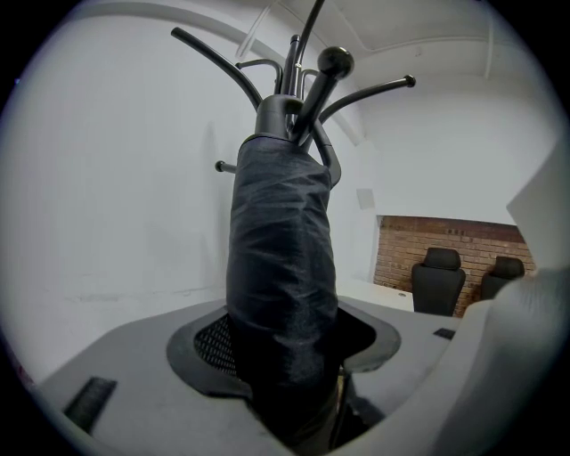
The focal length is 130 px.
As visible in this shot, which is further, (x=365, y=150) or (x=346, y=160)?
(x=365, y=150)

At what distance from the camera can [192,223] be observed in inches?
13.99

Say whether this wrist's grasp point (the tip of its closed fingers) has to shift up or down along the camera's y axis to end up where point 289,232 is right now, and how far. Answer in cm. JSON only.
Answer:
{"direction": "up", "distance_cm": 5.1}

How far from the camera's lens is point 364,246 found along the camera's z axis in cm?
128.8

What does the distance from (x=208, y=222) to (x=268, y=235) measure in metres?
0.396

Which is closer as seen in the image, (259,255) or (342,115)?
(259,255)

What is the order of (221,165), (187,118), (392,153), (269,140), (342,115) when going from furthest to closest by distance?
(392,153) → (342,115) → (187,118) → (221,165) → (269,140)

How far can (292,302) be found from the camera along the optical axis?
64mm

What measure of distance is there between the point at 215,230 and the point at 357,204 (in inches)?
51.53

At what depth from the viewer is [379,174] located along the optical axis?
1.245 meters

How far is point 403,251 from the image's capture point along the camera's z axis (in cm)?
118.3

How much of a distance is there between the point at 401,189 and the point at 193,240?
169.9 cm

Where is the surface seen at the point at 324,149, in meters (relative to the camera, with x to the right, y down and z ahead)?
(0.036, -0.073, 0.111)

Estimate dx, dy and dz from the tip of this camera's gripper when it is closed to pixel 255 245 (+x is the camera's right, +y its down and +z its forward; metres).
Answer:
(-0.024, -0.044, -0.042)

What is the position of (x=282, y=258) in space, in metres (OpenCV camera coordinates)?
(-0.001, 0.015, 0.065)

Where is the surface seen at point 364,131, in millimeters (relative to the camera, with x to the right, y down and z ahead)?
(988, -1208, 1321)

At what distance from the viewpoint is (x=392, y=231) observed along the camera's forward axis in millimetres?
1291

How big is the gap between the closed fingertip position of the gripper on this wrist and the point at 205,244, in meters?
0.377

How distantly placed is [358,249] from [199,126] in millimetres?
1550

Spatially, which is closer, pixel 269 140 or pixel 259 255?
pixel 259 255

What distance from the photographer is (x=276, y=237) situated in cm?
6.7

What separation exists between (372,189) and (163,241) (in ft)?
5.107

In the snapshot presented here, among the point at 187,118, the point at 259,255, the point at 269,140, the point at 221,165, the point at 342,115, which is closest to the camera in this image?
the point at 259,255

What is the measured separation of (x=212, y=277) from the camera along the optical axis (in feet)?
1.311

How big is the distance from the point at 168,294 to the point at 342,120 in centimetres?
158.7

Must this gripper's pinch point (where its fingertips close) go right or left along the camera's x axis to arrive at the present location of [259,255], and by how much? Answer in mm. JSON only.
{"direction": "left", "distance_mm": 21}

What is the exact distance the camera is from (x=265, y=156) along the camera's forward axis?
83 mm
